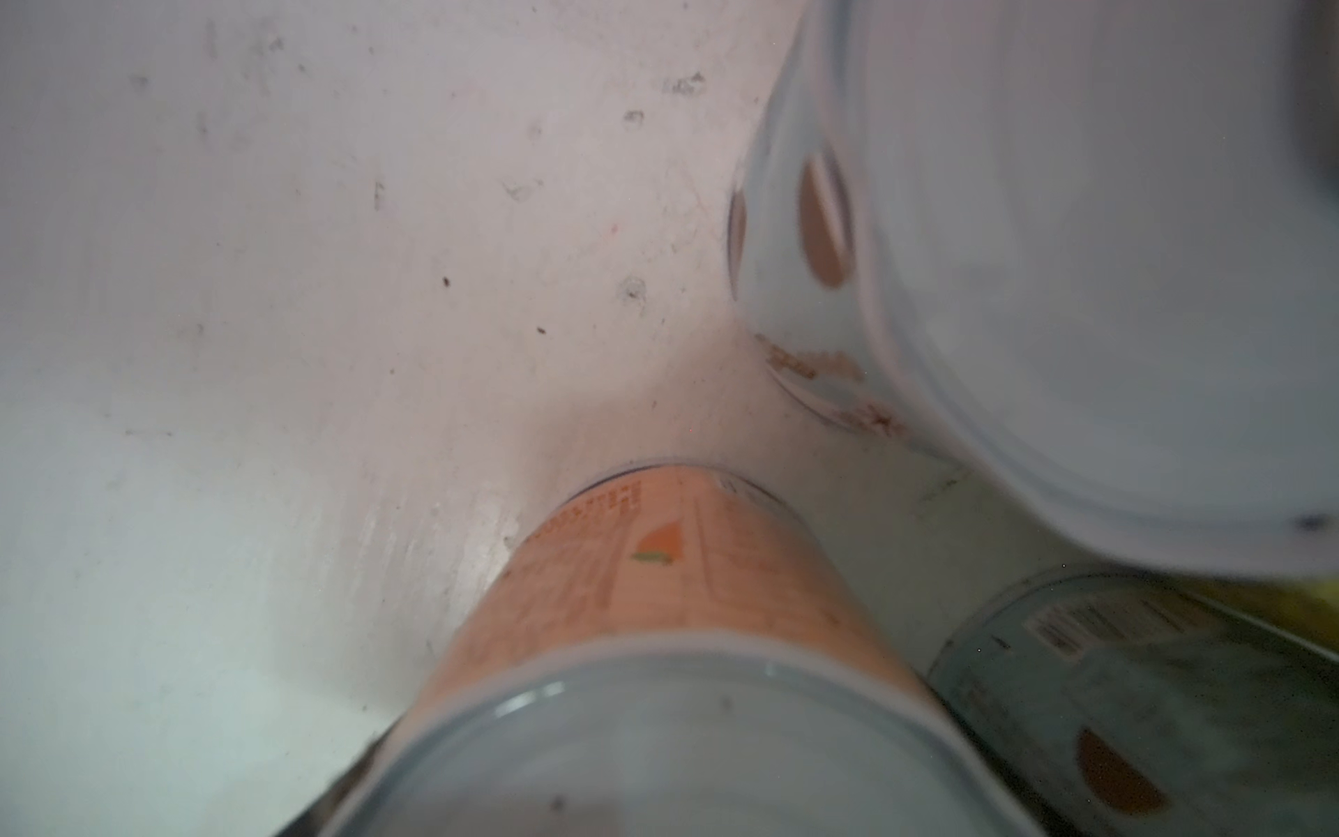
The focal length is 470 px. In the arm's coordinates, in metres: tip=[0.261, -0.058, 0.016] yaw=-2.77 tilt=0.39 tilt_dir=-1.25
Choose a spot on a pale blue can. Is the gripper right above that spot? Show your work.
Pale blue can: at (1015, 290)
Going straight down, the gripper lands at: (668, 650)
Offset right in the picture ≈ 0.026 m
Offset up in the picture ≈ 0.064 m
Picture right, in the arm's axes = (cos(yaw), sin(yaw)) = (cos(-2.77), sin(-2.77)) = (-0.932, -0.363)
Picture up, in the arm's axes = (-sin(yaw), cos(yaw)) = (0.363, -0.932)
Move = offset right × picture right + offset up × picture up = 0.026 × (-0.932, -0.363) + 0.064 × (0.363, -0.932) = (-0.001, -0.069) m
Target = tip + move = (0.261, -0.058) + (-0.001, -0.069) = (0.260, -0.127) m
Distance to move = √((-0.001)² + (-0.069)²) = 0.069 m
Lined up (within 0.02 m)? 0.069 ≥ 0.02, so no
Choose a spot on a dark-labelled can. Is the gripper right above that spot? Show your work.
Dark-labelled can: at (1159, 688)
Going straight down, the gripper lands at: (668, 650)
Offset right in the picture ≈ 0.081 m
Offset up in the picture ≈ 0.009 m, ignoring height (the point only appears below the landing spot because of the viewpoint)
Picture right, in the arm's axes = (cos(yaw), sin(yaw)) = (cos(-2.77), sin(-2.77)) = (-0.932, -0.363)
Picture up, in the arm's axes = (-sin(yaw), cos(yaw)) = (0.363, -0.932)
Move = offset right × picture right + offset up × picture up = 0.081 × (-0.932, -0.363) + 0.009 × (0.363, -0.932) = (-0.072, -0.038) m
Target = tip + move = (0.261, -0.058) + (-0.072, -0.038) = (0.189, -0.096) m
Distance to move = √((-0.072)² + (-0.038)²) = 0.081 m
Lined up (within 0.02 m)? 0.081 ≥ 0.02, so no
